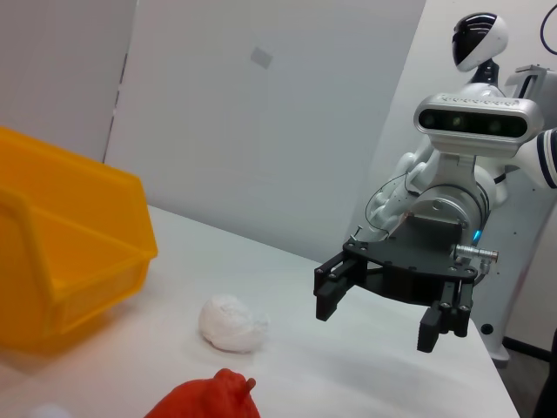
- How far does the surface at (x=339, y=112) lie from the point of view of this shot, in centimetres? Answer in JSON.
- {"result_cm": 76}
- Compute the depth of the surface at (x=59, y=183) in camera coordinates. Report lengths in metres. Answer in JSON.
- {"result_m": 0.48}
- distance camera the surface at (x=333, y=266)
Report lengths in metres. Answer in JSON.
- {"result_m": 0.44}
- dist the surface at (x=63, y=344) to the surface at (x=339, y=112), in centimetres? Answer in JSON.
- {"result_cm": 50}
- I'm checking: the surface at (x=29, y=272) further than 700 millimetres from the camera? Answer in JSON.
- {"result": false}
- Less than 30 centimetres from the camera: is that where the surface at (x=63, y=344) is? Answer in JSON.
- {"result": false}
